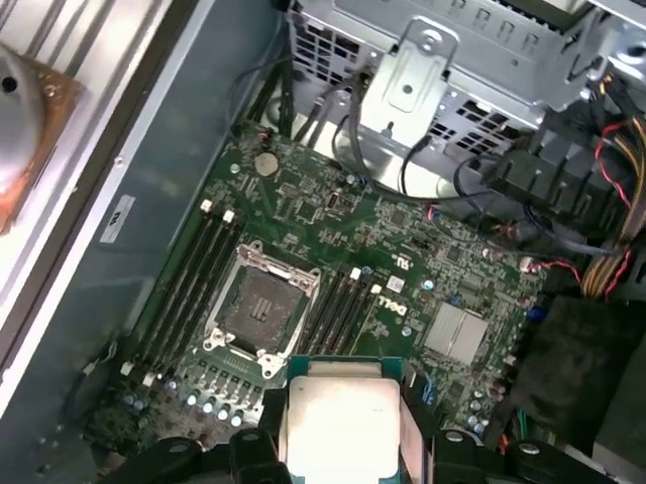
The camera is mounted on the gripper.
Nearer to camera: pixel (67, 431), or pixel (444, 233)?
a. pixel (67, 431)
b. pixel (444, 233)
a

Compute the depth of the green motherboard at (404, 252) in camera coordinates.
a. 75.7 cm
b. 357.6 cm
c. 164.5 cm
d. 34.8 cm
d

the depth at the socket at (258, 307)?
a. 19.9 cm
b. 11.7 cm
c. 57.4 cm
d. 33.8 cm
d

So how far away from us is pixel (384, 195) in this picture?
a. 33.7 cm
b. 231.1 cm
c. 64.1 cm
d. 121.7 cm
a

